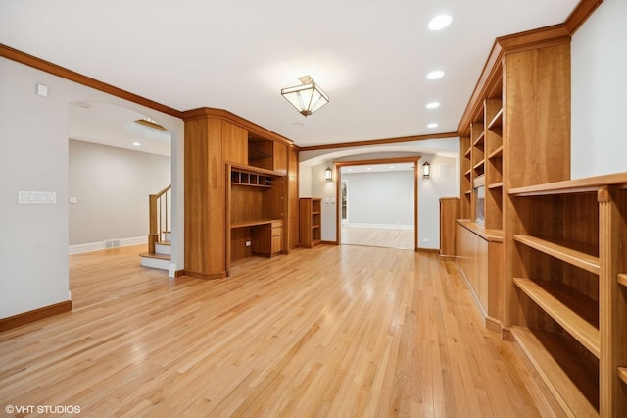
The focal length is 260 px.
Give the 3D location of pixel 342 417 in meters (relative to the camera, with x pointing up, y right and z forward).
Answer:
(-1.15, 0.16, 1.45)

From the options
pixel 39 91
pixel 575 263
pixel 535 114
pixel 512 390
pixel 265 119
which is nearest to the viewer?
pixel 575 263

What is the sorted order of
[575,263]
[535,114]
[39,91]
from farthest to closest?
[39,91]
[535,114]
[575,263]

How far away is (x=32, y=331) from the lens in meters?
2.44

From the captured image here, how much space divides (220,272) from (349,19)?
3.71 meters

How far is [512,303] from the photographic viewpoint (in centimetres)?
227

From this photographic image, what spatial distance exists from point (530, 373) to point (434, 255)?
4305mm

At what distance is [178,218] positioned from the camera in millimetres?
4246

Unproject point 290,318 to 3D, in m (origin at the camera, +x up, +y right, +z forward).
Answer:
(-1.13, -0.24, 2.71)

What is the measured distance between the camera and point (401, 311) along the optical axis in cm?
288

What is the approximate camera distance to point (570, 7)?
1944mm

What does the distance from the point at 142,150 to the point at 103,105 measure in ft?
12.4

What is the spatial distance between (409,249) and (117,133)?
7.28 metres

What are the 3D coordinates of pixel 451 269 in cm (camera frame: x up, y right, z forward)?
(-108, 246, 469)

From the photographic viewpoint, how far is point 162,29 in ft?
7.21

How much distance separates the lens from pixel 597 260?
1308 mm

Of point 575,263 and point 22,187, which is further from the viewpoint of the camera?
point 22,187

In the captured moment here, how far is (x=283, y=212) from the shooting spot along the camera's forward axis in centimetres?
615

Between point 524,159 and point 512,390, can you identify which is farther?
point 524,159

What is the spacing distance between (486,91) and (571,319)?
8.46 feet

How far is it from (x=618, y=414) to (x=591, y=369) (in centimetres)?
79

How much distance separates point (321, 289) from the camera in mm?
3602

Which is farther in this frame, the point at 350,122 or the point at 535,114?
the point at 350,122
